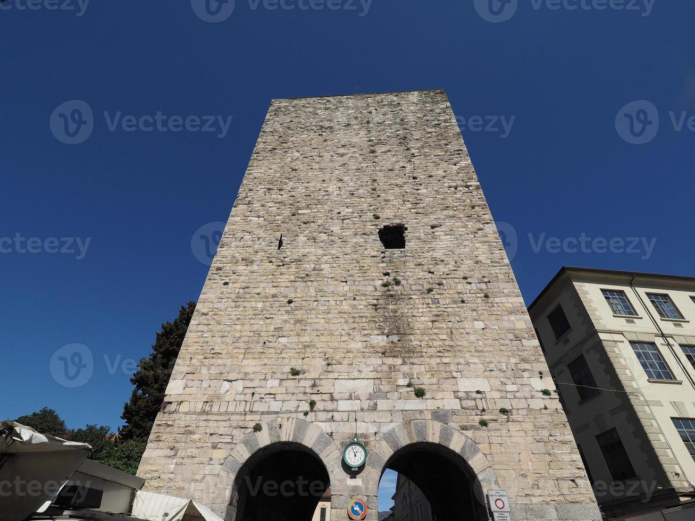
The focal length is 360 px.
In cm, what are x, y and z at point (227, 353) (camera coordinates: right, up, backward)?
(-258, -200, -779)

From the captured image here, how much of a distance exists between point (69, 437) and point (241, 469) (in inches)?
633

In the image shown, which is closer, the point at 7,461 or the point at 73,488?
the point at 7,461

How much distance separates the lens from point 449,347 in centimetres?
763

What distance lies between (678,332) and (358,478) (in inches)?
626

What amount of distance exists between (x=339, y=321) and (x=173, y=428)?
12.7 ft

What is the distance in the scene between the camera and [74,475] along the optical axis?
511 cm

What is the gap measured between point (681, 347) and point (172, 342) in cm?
2279

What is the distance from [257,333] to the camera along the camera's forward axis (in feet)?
26.4

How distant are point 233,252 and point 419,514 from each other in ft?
86.5

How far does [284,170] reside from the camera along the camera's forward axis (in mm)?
11570

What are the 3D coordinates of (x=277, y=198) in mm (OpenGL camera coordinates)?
(-2075, 1861, -10758)

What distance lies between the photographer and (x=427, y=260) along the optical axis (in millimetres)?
9086

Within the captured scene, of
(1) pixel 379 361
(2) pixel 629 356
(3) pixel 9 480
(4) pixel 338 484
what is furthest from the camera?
(2) pixel 629 356

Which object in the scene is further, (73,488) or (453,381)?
(453,381)

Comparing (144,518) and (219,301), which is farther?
(219,301)

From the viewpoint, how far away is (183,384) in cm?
743

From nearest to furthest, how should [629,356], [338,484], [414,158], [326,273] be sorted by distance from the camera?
[338,484]
[326,273]
[414,158]
[629,356]

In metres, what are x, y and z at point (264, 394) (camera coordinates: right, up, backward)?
(-1.66, -2.67, -7.19)

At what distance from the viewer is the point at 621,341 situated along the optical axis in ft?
46.6

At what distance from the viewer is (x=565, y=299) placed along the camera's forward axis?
16500 millimetres

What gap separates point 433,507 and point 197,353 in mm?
8426

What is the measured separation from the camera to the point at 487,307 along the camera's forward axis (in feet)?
26.9
